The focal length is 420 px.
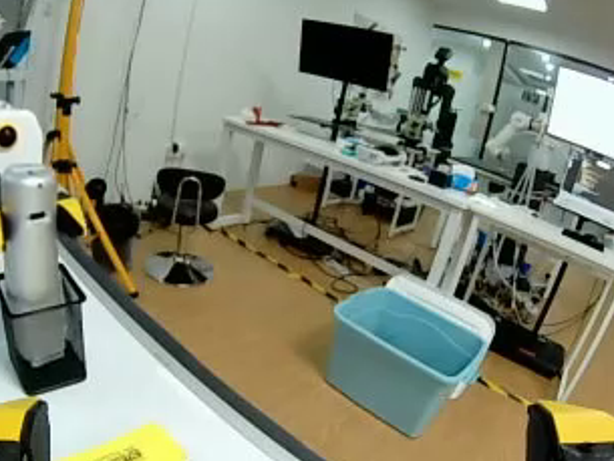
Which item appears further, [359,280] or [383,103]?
[383,103]

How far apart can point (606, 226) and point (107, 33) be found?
2.87 metres

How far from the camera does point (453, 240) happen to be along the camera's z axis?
5.847 feet

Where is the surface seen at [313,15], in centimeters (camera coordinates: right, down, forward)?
(7.0, -196.2, 352.3)

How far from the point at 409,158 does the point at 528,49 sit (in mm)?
3852

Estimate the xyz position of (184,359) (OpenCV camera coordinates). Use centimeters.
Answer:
(-13.6, 14.5, 44.6)

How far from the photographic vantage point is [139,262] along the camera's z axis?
7.163 ft

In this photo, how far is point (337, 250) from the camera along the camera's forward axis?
288.4cm

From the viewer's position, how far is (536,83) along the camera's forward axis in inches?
190.30

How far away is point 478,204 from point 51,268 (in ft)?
5.71

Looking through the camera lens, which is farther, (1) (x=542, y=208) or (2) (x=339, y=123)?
(2) (x=339, y=123)

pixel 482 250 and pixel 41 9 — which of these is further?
pixel 482 250

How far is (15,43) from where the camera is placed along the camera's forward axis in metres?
1.47

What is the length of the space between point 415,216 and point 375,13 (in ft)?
7.63

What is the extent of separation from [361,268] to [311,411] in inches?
53.82

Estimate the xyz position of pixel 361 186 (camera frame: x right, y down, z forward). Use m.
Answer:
(0.533, -0.433, 4.125)

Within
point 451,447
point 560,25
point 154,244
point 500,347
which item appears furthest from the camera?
point 560,25

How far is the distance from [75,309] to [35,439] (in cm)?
29.8

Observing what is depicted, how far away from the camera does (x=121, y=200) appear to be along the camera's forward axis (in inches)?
106.33

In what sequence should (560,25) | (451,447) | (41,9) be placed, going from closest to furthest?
(451,447) → (41,9) → (560,25)

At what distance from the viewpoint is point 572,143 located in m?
1.75

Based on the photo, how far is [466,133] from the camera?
5.53 m

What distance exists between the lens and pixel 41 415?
80mm
